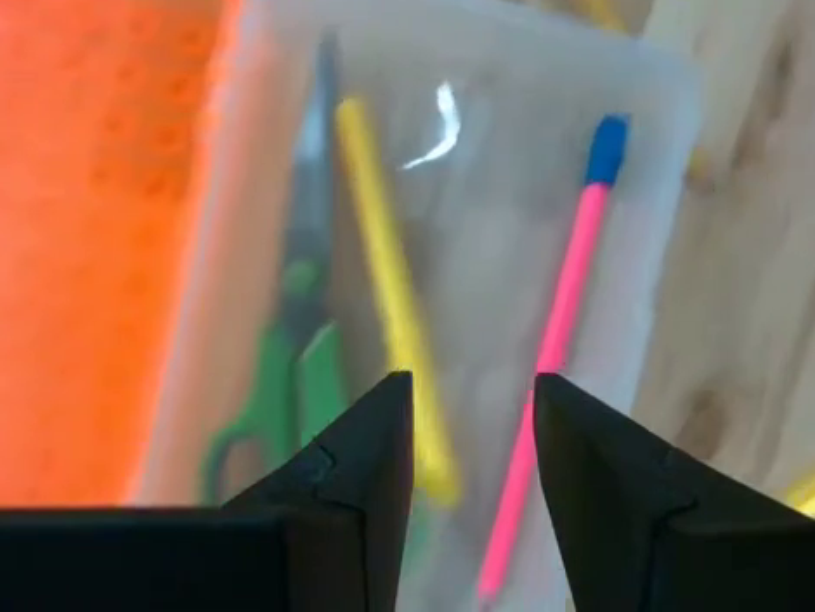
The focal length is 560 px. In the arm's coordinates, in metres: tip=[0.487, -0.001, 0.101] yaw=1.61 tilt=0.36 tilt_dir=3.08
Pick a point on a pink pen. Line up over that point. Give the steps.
Pink pen: at (554, 342)
Where the gripper would land: (451, 361)
Gap right in the picture ≈ 0.035 m
Gap up in the picture ≈ 0.007 m
Picture right, in the arm's axes = (cos(yaw), sin(yaw)) = (cos(1.61), sin(1.61)) = (-0.039, 0.999)
Picture up, in the arm's axes = (-sin(yaw), cos(yaw)) = (-0.999, -0.039)
Move = gap right * picture right + gap up * picture up = 0.035 * (-0.039, 0.999) + 0.007 * (-0.999, -0.039) = (-0.008, 0.035) m
Target = tip + move = (0.487, -0.001) + (-0.008, 0.035) = (0.479, 0.034) m
Distance to move = sqrt((-0.008)^2 + 0.035^2) = 0.036 m
Lined up to begin with (within 0.02 m)? 0.036 >= 0.02, so no
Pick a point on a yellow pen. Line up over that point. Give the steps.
Yellow pen: at (384, 292)
Where the gripper would land: (451, 361)
Gap right in the picture ≈ -0.023 m
Gap up in the picture ≈ 0.024 m
Picture right, in the arm's axes = (cos(yaw), sin(yaw)) = (cos(1.61), sin(1.61)) = (-0.039, 0.999)
Picture up, in the arm's axes = (-sin(yaw), cos(yaw)) = (-0.999, -0.039)
Move = gap right * picture right + gap up * picture up = -0.023 * (-0.039, 0.999) + 0.024 * (-0.999, -0.039) = (-0.023, -0.024) m
Target = tip + move = (0.487, -0.001) + (-0.023, -0.024) = (0.464, -0.025) m
Distance to move = sqrt((-0.023)^2 + (-0.024)^2) = 0.033 m
Lined up to begin with (within 0.02 m)? 0.033 >= 0.02, so no
